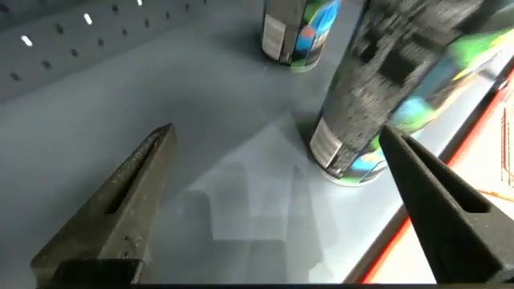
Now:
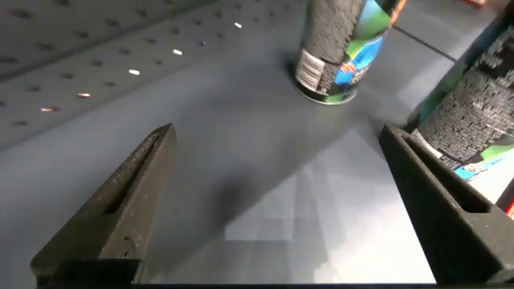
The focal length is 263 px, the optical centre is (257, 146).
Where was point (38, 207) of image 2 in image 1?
[1, 173]
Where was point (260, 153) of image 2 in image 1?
[226, 116]
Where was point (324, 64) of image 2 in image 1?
[284, 29]
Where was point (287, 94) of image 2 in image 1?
[252, 62]
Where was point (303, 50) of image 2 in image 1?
[267, 16]
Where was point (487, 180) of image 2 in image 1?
[435, 134]
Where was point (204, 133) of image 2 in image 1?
[171, 99]
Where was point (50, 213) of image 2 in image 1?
[15, 178]
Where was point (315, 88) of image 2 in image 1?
[278, 55]
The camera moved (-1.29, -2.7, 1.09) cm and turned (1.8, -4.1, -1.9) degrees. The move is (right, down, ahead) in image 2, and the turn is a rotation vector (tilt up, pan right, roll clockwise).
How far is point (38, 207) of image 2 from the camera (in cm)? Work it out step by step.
Same point in image 1: (1, 173)
Lens distortion: small
With the camera's turn undone = (1, 173) rotated by (-1.8, 4.1, 1.9) degrees = (34, 172)
Shift in y = 172 - 207 = -35 px
Pixels from centre = 172 - 146 = 26 px
Depth = (focal length * move down - pixels from centre * move ahead) / shift = (263 * (-2.7) - 26 * 1.09) / (-35) = (-710.1 - 28.34) / (-35) = -738.44 / (-35) = 21.1 cm
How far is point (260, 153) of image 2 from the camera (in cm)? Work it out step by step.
Same point in image 1: (226, 116)
Lens distortion: small
With the camera's turn undone = (226, 116) rotated by (-1.8, 4.1, 1.9) degrees = (246, 124)
Shift in y = 124 - 153 = -29 px
Pixels from centre = 124 - 146 = -22 px
Depth = (focal length * move down - pixels from centre * move ahead) / shift = (263 * (-2.7) - (-22) * 1.09) / (-29) = (-710.1 - (-23.98)) / (-29) = -686.12 / (-29) = 23.7 cm
